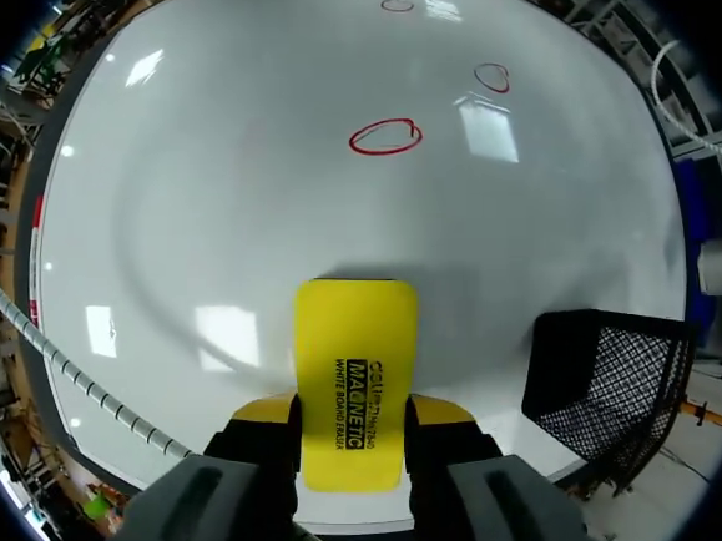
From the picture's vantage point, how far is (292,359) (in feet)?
0.413

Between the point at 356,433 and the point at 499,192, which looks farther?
the point at 499,192

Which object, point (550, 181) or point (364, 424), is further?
point (550, 181)

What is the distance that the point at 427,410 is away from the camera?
83 mm

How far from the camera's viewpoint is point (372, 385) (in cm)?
9.1

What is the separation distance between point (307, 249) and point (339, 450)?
0.094 m

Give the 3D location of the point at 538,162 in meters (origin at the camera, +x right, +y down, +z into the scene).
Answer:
(0.121, -0.075, 0.139)

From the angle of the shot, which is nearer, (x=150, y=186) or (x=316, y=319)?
(x=316, y=319)

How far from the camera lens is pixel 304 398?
0.090 m

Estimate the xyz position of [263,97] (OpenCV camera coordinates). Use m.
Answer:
(-0.058, -0.107, 0.128)

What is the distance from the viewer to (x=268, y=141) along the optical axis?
12.8cm

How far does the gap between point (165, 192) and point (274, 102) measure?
86mm

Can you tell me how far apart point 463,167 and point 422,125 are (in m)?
0.034

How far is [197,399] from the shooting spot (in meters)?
0.121

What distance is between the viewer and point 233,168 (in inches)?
4.97

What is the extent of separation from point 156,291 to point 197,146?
91 mm

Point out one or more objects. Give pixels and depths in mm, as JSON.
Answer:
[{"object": "yellow eraser", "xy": [354, 352], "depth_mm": 92}]

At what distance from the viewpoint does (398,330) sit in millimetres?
95
